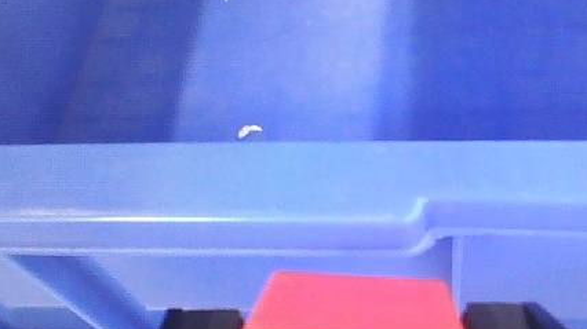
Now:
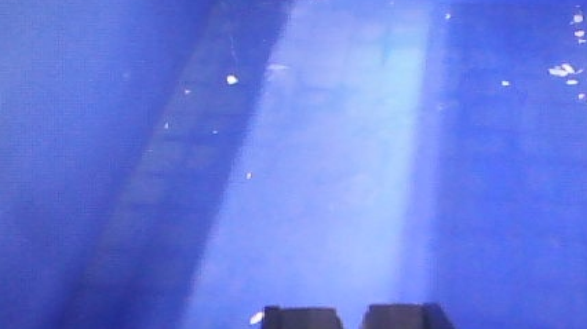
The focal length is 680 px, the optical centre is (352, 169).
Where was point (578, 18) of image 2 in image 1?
out of view
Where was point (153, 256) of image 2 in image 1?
[135, 86]
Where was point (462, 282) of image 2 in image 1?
[445, 78]
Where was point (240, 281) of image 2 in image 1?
[224, 100]
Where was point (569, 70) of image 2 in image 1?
out of view
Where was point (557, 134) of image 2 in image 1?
out of view
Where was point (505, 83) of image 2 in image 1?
out of view
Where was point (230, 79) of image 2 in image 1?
out of view
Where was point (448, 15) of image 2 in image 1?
out of view
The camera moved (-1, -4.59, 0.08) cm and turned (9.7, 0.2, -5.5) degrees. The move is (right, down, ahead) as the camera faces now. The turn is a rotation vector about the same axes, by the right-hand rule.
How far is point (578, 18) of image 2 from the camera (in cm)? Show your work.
Same point in image 1: out of view, so can't triangulate
Estimated depth ≈ 55.1 cm
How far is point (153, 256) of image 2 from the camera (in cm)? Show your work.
Same point in image 1: (135, 86)
Lens distortion: small
With the camera's turn undone = (135, 86) rotated by (-9.7, -0.2, 5.5) degrees = (138, 181)
Parallax in y = 181 - 256 = -75 px
Pixels from centre = 181 - 169 = 12 px
Depth = (focal length · move down - pixels from centre · move ahead) / parallax = (680 · (-4.59) - 12 · 0.08) / (-75) = (-3121.2 - 0.96) / (-75) = -3122.16 / (-75) = 41.6 cm
